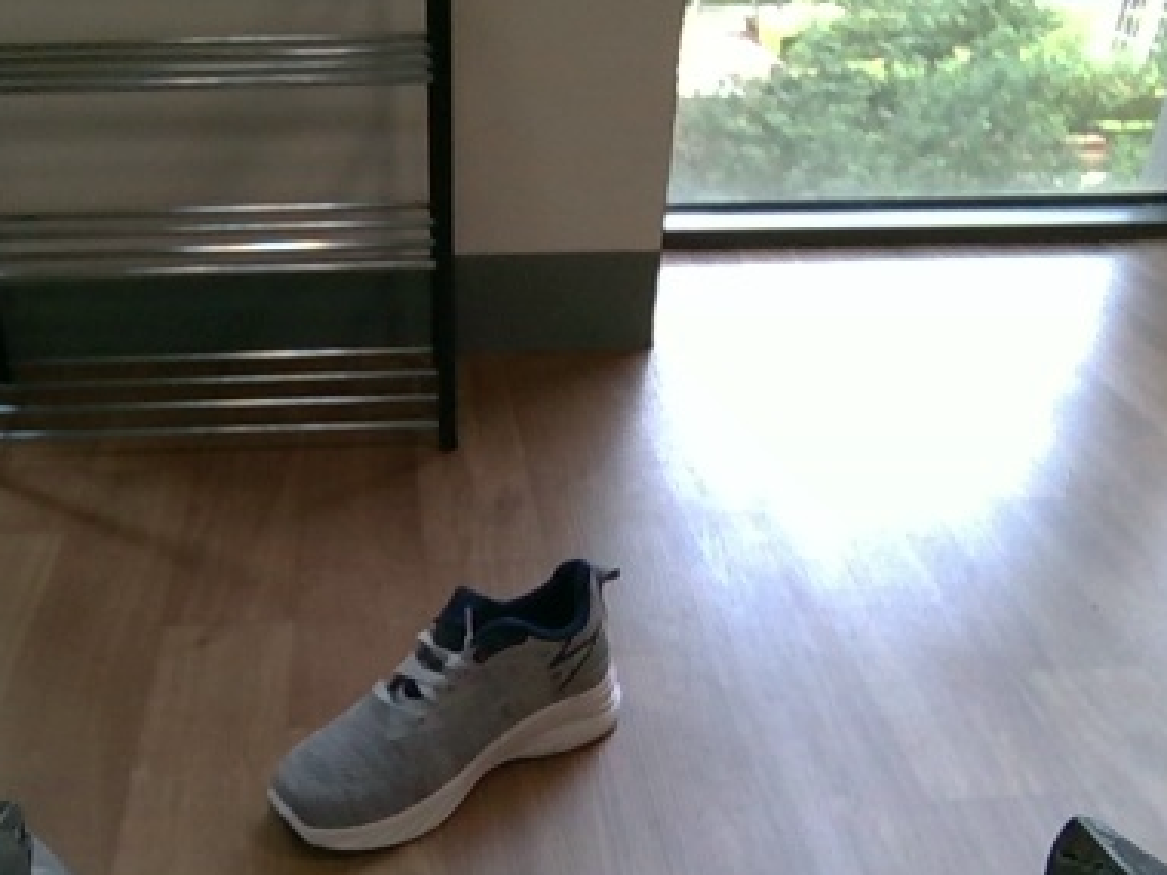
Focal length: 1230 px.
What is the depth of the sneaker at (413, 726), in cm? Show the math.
Physical span ~ 24.4 cm
Edge pixels: (275, 803), (603, 622)
Apparent span = sqrt((603 - 275)**2 + (803 - 622)**2) = 375 px
Distance from the camera = focal length * physical span / apparent span = 1230 * 24.4 / 375 = 80.0 cm
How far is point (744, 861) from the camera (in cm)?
76.3
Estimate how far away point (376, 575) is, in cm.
103.2
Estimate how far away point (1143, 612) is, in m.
0.98
